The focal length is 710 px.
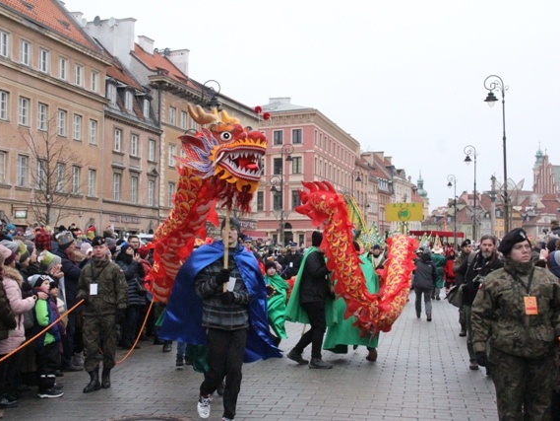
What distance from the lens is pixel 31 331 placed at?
8.45 meters

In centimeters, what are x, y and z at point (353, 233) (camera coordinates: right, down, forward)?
(125, 38, 1198)

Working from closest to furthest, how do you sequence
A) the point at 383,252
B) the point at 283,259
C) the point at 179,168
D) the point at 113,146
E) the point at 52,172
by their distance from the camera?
the point at 179,168, the point at 383,252, the point at 283,259, the point at 52,172, the point at 113,146

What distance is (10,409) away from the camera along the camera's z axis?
791 centimetres

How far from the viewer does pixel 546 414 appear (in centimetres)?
571

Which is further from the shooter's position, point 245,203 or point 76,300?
point 76,300

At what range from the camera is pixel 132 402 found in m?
8.12

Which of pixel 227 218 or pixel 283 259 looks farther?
pixel 283 259

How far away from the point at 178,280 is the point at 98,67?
33524 millimetres

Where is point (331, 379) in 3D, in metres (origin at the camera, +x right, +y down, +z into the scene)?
(0.69, 2.28, 9.60)

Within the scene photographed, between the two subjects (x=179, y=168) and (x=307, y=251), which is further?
(x=307, y=251)

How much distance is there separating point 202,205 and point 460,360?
5284mm

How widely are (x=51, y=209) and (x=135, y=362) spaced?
82.3ft

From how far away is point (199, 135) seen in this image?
7.88 meters

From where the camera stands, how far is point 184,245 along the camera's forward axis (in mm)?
9018

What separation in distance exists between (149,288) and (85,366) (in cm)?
180

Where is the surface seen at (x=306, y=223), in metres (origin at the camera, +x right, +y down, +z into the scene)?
(2.71, 1.31, 72.20)

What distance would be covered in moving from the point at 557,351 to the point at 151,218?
40.2 m

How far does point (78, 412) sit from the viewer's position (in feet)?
25.1

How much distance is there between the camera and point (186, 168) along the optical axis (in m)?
8.48

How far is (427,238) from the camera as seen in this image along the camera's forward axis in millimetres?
34536

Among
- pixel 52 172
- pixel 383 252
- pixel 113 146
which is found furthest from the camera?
pixel 113 146

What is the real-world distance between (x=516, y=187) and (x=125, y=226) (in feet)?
72.5
